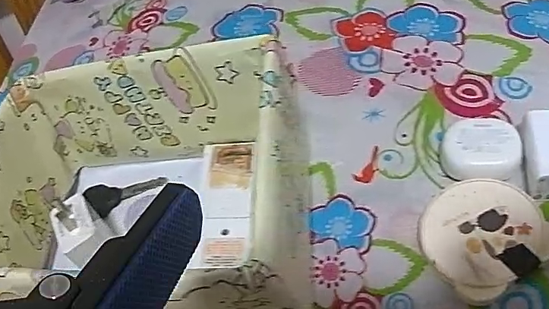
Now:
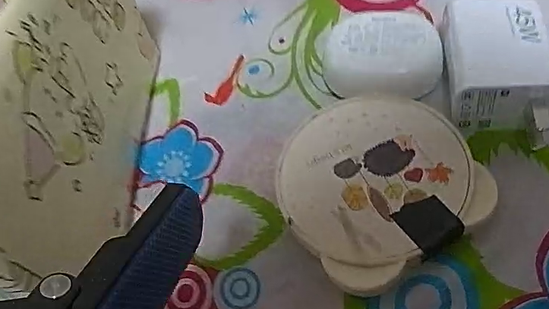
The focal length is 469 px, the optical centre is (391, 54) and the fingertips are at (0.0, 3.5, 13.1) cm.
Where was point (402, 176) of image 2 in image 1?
[502, 231]
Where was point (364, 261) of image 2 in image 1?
[482, 284]
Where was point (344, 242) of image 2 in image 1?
[470, 273]
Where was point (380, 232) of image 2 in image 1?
[491, 266]
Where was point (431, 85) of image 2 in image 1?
[514, 171]
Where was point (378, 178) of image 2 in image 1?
[487, 233]
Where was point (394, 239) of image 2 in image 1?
[500, 270]
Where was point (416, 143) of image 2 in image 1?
[508, 210]
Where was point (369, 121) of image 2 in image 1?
[477, 196]
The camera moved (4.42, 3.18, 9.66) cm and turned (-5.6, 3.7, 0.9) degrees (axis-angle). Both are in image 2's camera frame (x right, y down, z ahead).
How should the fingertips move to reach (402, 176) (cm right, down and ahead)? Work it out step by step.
In image 1: (502, 231)
Lens distortion: too large to triangulate
Depth by eye ≈ 16.5 cm
Right of the camera = (x - centre x) * depth / focal length = (402 - 391) * 16.5 / 469 = 0.4 cm
Down from the camera = (y - centre y) * depth / focal length = (176 - 54) * 16.5 / 469 = 4.3 cm
From the fingertips = (right, down, depth) - fingertips = (0.4, 4.3, 16.5) - (0.0, 3.5, 13.1) = (0.4, 0.8, 3.4) cm
Between the fingers? no
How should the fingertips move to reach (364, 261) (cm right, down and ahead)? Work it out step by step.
In image 1: (482, 284)
Lens distortion: too large to triangulate
Depth by eye ≈ 14.2 cm
Right of the camera ≈ -0.9 cm
Down from the camera ≈ 6.7 cm
From the fingertips = (right, down, depth) - fingertips = (-0.9, 6.7, 14.2) - (0.0, 3.5, 13.1) = (-0.9, 3.2, 1.1) cm
Between the fingers? no
